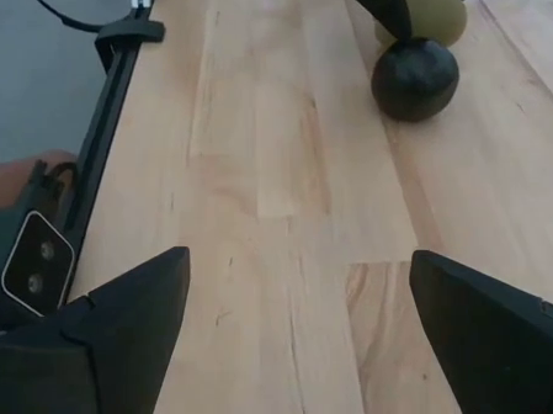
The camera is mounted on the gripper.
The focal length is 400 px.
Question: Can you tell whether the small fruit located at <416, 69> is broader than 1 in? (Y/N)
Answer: Y

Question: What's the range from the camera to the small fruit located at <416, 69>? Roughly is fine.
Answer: 26 cm

